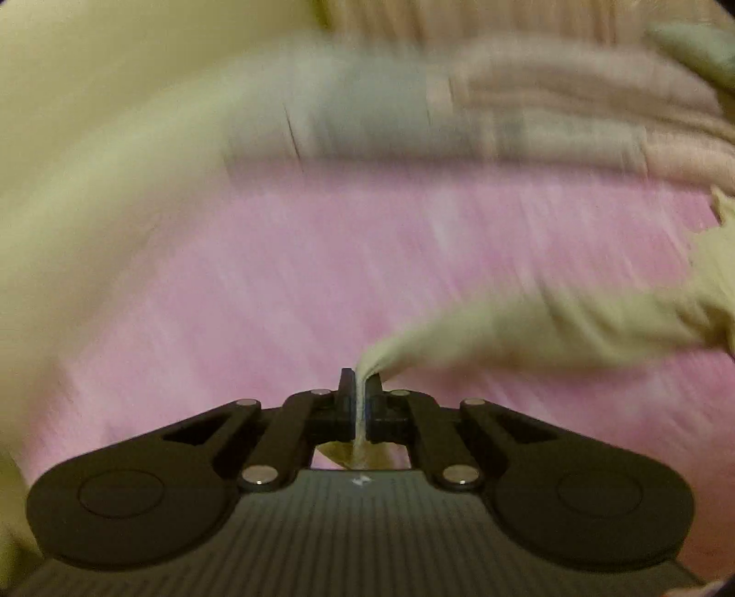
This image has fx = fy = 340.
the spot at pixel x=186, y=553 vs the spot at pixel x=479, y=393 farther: the spot at pixel x=479, y=393
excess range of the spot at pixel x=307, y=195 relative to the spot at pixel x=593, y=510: 541mm
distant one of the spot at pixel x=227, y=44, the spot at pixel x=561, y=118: the spot at pixel x=227, y=44
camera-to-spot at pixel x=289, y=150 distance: 625mm
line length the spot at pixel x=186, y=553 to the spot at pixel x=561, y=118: 599mm
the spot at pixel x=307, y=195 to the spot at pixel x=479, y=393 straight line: 462mm
